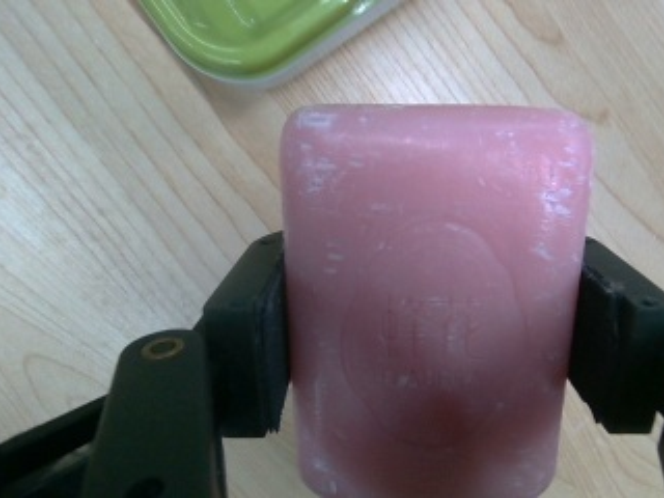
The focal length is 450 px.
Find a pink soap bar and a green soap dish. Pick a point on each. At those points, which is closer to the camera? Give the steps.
Pink soap bar: at (436, 191), depth ≈ 6.9 cm
Green soap dish: at (252, 42), depth ≈ 11.5 cm
Depths: 6.9 < 11.5
Closer to the camera: pink soap bar
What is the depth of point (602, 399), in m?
0.08
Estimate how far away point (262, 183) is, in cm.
15.6
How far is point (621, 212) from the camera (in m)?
0.17
